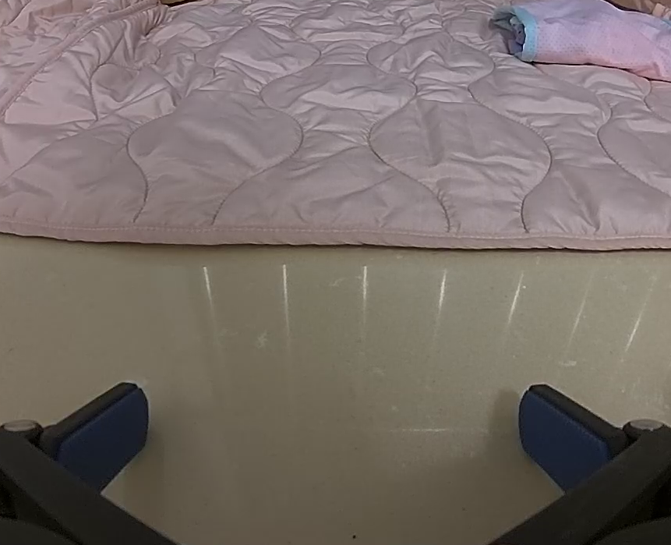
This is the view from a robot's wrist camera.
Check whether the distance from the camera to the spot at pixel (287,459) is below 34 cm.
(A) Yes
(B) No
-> (A) Yes
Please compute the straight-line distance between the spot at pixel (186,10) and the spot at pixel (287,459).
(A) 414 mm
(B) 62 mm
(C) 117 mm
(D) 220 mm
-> (A) 414 mm
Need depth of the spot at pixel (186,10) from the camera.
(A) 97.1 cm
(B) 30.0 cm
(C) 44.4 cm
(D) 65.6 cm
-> (C) 44.4 cm
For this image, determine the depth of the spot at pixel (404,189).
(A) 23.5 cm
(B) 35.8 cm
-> (A) 23.5 cm
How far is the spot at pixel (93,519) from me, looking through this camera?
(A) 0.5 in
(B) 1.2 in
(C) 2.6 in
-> (C) 2.6 in
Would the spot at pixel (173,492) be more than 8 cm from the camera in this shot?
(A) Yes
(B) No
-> (A) Yes
